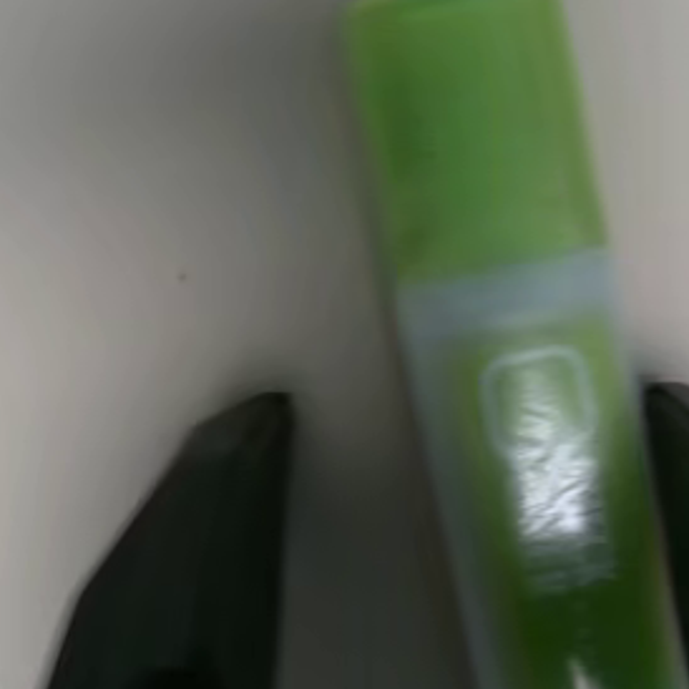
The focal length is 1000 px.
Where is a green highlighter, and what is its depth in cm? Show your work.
Pixel: (524, 391)
Edges: (418, 412), (628, 372)
Apparent size = sqrt((628 - 418)^2 + (412 - 372)^2) = 214 px
Actual size: about 2.2 cm
Depth = focal length * actual size / apparent size = 1000 * 2.2 / 214 = 10.3 cm
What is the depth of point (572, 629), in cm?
10.3
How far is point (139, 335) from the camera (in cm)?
11.4
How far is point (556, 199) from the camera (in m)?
0.106
